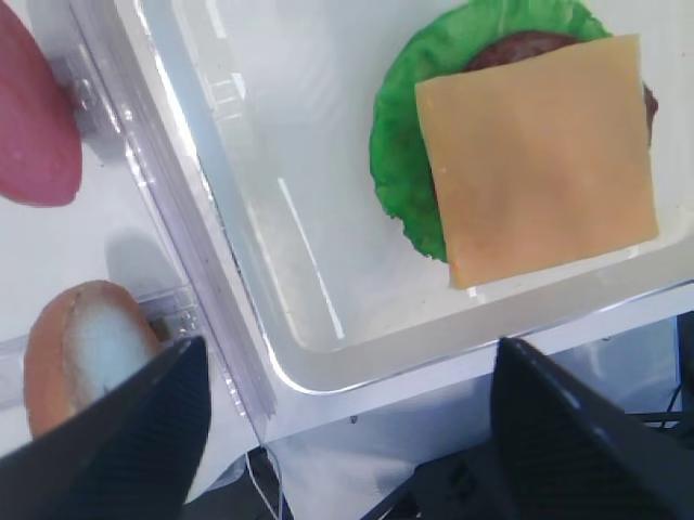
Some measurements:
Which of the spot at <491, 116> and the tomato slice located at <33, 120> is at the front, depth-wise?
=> the tomato slice located at <33, 120>
